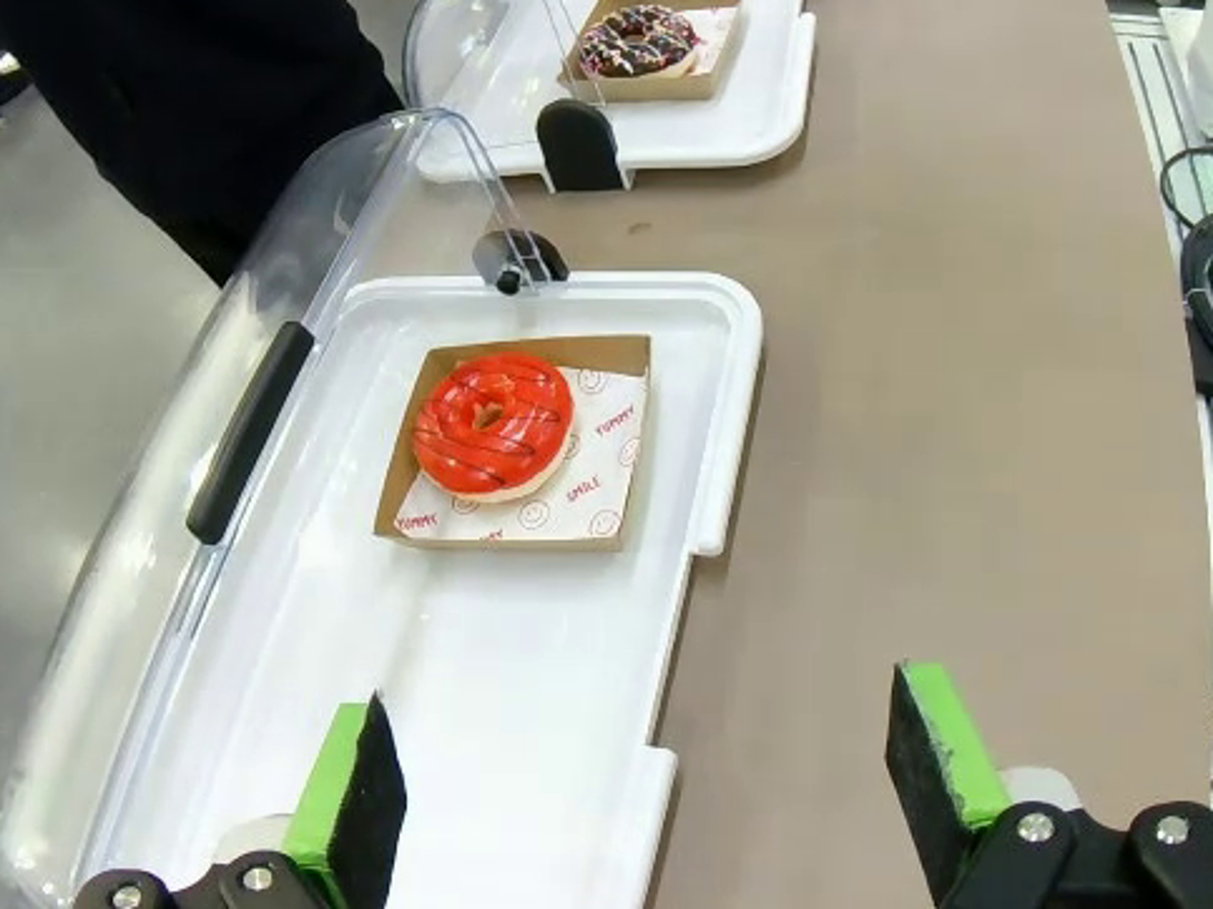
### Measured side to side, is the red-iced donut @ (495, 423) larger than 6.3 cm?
yes

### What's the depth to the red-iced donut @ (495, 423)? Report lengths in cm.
50.1 cm

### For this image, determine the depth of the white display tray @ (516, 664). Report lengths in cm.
44.9 cm

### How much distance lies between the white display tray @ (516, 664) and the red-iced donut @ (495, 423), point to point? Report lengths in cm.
13.4 cm

